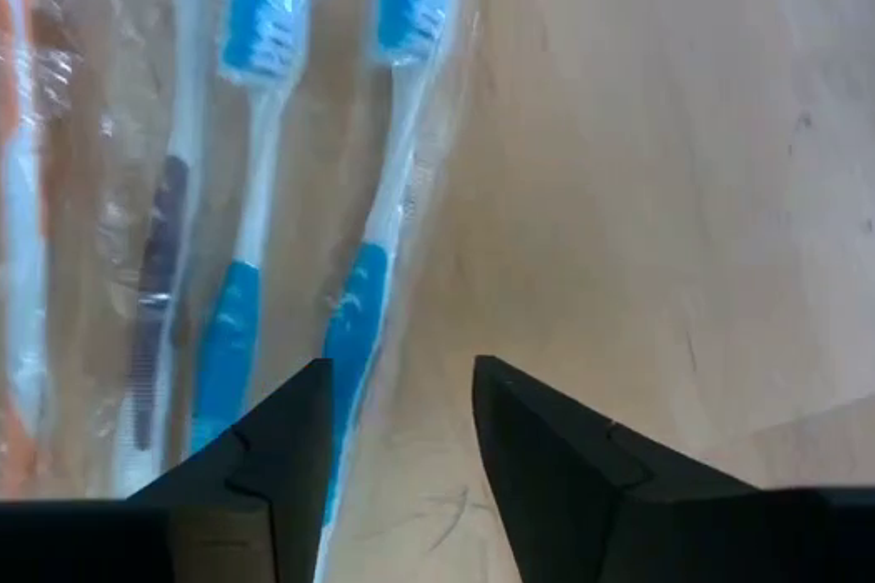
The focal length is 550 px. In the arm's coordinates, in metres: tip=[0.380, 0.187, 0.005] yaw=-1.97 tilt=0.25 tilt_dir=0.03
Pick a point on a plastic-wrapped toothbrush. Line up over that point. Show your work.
Plastic-wrapped toothbrush: at (19, 215)
Where the gripper would land: (414, 372)
Error right in the image ≈ -0.086 m
Error up in the image ≈ 0.034 m
Image right, in the arm's axes = (cos(yaw), sin(yaw)) = (cos(-1.97), sin(-1.97)) = (-0.389, -0.921)
Image up, in the arm's axes = (-sin(yaw), cos(yaw)) = (0.921, -0.389)
Move = error right × image right + error up × image up = -0.086 × (-0.389, -0.921) + 0.034 × (0.921, -0.389) = (0.065, 0.066) m
Goal = tip + move = (0.380, 0.187) + (0.065, 0.066) = (0.445, 0.253) m
Distance to move = √(0.065² + 0.066²) = 0.093 m
Already lined up (within 0.02 m)? 0.093 ≥ 0.02, so no
